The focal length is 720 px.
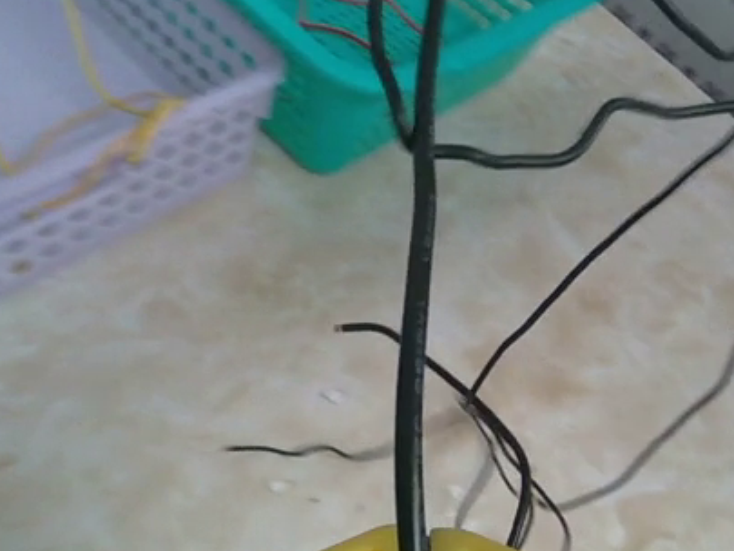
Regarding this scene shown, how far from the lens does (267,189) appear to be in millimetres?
406

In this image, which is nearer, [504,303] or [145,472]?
[145,472]

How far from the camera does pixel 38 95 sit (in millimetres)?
401

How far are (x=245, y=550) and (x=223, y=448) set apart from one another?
45mm

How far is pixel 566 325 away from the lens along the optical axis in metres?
0.400

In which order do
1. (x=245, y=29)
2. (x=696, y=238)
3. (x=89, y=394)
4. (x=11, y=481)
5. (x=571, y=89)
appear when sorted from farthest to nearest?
(x=571, y=89) → (x=696, y=238) → (x=245, y=29) → (x=89, y=394) → (x=11, y=481)

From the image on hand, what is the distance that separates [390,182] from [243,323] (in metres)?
0.135

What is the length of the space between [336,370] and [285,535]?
0.274 ft

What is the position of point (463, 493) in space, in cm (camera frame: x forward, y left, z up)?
(32.6, -4.5, -10.2)

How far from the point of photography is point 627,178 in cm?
49.2

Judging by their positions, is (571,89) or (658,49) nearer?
(571,89)

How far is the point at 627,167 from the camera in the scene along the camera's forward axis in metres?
0.499

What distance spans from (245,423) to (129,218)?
0.377ft

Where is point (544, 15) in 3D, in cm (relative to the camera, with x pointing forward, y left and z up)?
(39.0, -9.8, 14.2)

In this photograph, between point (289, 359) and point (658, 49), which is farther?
point (658, 49)

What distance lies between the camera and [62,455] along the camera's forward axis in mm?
296

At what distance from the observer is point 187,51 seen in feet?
1.286

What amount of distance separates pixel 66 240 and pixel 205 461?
0.382 feet

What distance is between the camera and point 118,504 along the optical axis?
0.950 feet

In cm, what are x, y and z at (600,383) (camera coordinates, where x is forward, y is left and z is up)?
(38.2, -12.9, -5.9)

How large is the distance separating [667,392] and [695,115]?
25.5cm

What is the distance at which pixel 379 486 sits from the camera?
1.048 ft

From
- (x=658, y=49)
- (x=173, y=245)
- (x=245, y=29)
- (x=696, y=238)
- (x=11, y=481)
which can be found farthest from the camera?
(x=658, y=49)
